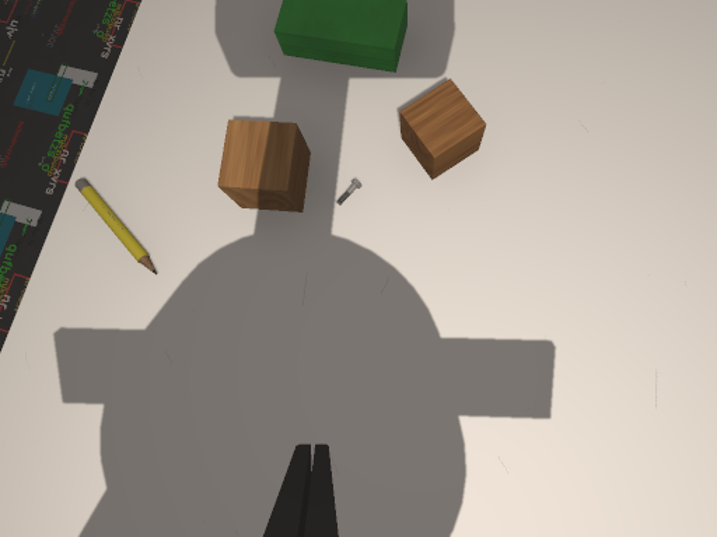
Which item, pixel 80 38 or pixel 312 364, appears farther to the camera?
pixel 80 38

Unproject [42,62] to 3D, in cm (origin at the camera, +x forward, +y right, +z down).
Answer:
(135.5, -85.2, -55.7)

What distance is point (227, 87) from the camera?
0.416 meters

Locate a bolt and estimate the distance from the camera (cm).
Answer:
(349,190), 38.1 cm

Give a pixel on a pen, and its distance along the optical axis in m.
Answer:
[114,224], 0.393 m

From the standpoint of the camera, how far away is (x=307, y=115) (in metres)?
0.403

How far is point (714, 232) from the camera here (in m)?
0.352

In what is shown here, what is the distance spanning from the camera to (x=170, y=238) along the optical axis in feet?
1.300

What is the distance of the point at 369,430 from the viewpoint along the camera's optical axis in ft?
1.157

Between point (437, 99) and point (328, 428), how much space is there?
243 millimetres

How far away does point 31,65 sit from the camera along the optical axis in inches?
53.45

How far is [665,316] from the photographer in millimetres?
345

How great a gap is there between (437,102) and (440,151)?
0.036m

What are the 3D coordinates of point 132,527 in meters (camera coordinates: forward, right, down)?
(0.358, -0.161, 0.185)

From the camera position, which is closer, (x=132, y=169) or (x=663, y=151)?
(x=663, y=151)

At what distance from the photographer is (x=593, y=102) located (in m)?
0.380

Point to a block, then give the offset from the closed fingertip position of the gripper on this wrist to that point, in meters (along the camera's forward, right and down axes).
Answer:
(265, 165), offset (0.237, -0.054, -0.111)

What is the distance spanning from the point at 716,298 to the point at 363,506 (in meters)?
0.281

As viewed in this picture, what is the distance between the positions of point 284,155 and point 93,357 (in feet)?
0.704

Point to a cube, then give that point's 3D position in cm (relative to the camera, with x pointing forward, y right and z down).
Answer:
(441, 129), at (34.4, 5.7, -9.5)

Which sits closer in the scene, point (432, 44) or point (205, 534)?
point (205, 534)
